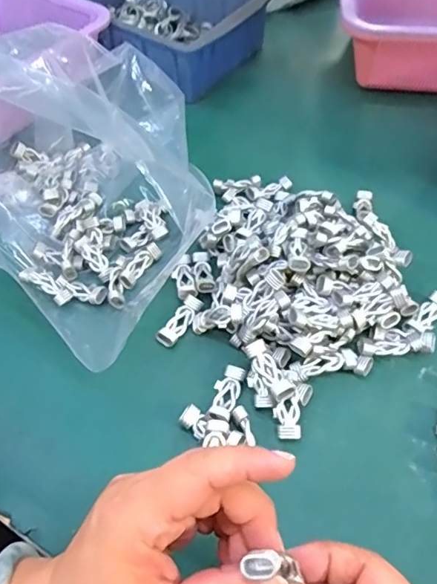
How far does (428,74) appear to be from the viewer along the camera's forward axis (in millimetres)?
544

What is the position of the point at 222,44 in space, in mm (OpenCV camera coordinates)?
(5, -273, 548)

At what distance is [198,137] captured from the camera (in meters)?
0.519

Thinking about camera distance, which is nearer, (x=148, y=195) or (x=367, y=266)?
(x=367, y=266)

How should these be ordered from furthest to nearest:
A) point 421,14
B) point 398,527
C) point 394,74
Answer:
1. point 421,14
2. point 394,74
3. point 398,527

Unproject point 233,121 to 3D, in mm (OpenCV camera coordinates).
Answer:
(16, -188, 549)

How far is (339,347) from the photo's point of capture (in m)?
0.359

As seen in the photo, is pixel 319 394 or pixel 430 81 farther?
pixel 430 81

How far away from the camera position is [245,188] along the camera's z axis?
47.1 cm

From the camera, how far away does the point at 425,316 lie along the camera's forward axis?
1.277 ft

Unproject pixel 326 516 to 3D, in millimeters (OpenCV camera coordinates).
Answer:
(66, 137, 313)

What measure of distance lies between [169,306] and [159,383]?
0.063m

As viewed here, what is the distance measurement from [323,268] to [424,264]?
10.2cm

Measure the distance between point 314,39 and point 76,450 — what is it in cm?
58.1

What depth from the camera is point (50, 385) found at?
363 millimetres

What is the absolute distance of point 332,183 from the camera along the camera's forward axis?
0.492 m

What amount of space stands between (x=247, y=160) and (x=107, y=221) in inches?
6.38

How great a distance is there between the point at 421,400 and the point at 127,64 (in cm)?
35.3

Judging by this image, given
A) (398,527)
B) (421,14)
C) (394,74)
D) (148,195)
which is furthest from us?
(421,14)

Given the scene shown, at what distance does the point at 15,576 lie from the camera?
230 mm

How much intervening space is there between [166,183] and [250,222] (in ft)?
0.286

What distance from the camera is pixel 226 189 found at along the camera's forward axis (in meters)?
0.466

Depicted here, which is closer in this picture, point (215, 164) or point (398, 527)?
point (398, 527)
